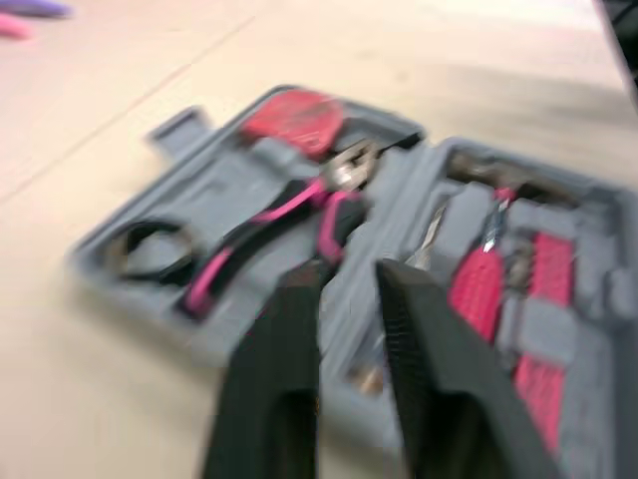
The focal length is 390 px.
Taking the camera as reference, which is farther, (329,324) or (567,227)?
(567,227)

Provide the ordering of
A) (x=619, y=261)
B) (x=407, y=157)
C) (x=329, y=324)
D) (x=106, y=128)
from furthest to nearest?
1. (x=106, y=128)
2. (x=407, y=157)
3. (x=619, y=261)
4. (x=329, y=324)

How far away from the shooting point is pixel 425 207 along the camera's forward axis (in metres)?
0.220

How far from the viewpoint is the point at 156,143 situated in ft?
0.821

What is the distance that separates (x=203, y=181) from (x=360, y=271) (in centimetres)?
10.8

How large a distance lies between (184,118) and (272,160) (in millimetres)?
75

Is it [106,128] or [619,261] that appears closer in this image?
[619,261]

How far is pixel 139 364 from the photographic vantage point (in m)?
0.157

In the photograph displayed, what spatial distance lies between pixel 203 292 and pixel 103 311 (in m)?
0.050

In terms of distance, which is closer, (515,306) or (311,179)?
(515,306)

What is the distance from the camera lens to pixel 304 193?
209 mm

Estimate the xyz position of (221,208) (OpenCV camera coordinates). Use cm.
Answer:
(-5.4, -1.9, 21.8)

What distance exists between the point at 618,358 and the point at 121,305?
0.721 feet

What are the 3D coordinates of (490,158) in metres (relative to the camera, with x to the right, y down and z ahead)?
(0.110, -0.052, 0.241)

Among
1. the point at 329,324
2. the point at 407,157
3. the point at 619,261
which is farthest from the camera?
the point at 407,157

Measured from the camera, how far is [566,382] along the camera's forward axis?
0.489 ft

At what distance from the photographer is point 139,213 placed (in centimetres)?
20.3

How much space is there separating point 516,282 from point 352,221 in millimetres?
87

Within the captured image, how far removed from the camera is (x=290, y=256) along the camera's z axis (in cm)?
19.2

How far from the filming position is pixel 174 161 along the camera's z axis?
23.9 centimetres

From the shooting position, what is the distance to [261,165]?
24.5 centimetres

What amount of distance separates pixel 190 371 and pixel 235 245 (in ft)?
0.190

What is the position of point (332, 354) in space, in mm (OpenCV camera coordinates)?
(6, 45, 153)
